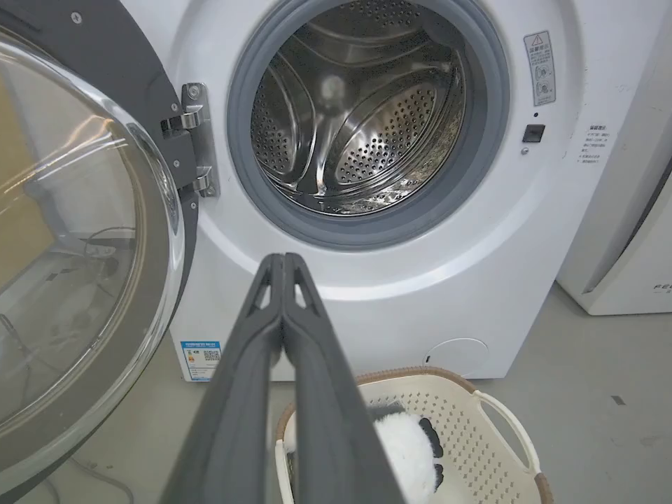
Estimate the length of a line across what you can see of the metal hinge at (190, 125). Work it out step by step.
True size ≈ 12.8 cm
Endpoints: (185, 84), (200, 195)
Size in pixels = √((200 − 185)² + (195 − 84)²) = 112 px
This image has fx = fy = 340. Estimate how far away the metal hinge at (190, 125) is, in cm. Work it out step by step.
Distance = focal length × true size / size in pixels = 340 × 12.8 / 112 = 38.9 cm
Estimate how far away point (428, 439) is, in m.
0.456
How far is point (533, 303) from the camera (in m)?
0.527
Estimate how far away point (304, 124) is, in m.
0.769
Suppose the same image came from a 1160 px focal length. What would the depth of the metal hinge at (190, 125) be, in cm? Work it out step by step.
Distance = focal length × true size / size in pixels = 1160 × 12.8 / 112 = 132.6 cm
